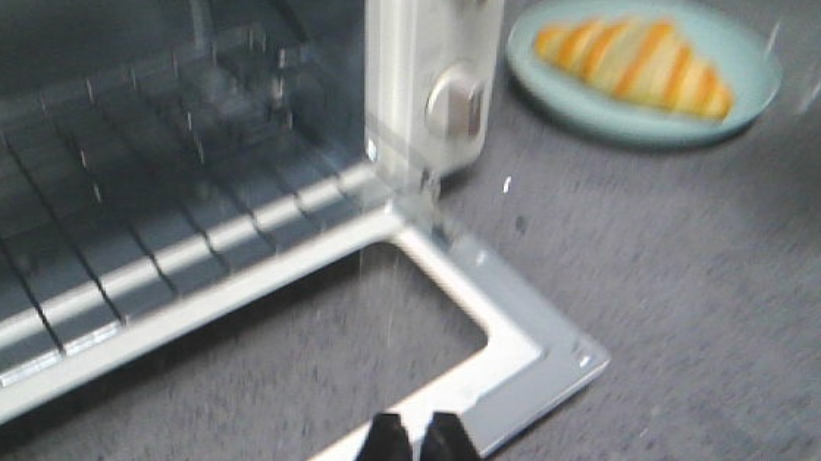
- How long is the bread at its longest point?
- 145 mm
- Measure the pale blue plate near 742,55 to the bread near 638,60, straight line.
- 117 mm
